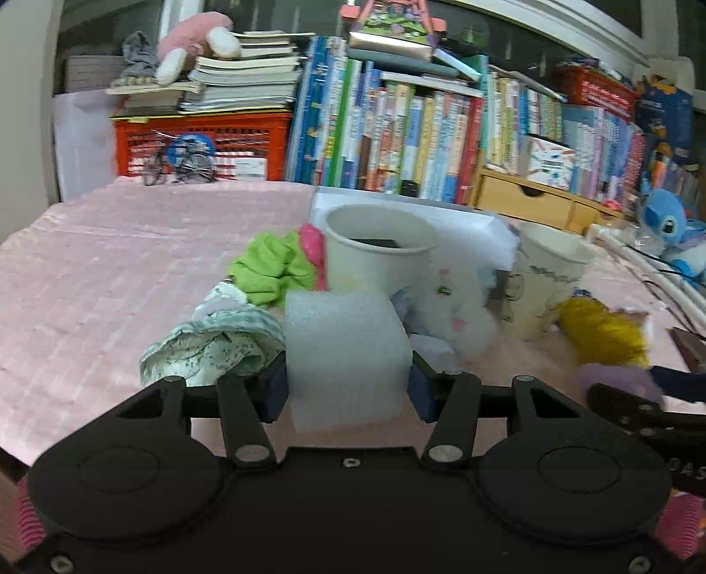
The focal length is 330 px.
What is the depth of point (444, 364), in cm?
20.1
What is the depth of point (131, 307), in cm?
23.1
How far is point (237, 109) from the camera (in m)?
0.491
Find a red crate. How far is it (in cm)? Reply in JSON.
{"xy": [198, 146], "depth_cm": 53.1}
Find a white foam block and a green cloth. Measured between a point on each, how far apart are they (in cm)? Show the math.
White foam block: pixel (347, 358), depth ≈ 11.9 cm
Green cloth: pixel (269, 269), depth ≈ 23.4 cm
Offset in the image plane ≈ 6.8 cm
Depth offset = 23.4 - 11.9 = 11.5 cm
Total distance = sqrt(offset in the image plane^2 + depth offset^2) = sqrt(6.8^2 + 11.5^2) = 13.4 cm
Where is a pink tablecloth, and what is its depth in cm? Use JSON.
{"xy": [110, 264], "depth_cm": 28.0}
